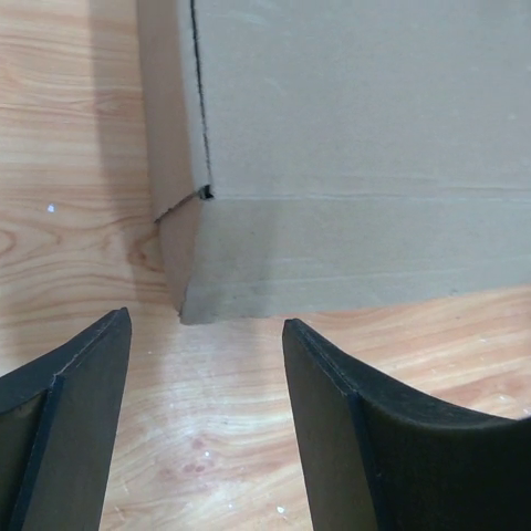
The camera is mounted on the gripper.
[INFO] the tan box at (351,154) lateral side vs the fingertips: right
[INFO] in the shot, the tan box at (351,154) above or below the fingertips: above
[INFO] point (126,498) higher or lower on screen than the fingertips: lower
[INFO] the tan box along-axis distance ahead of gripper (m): 0.064
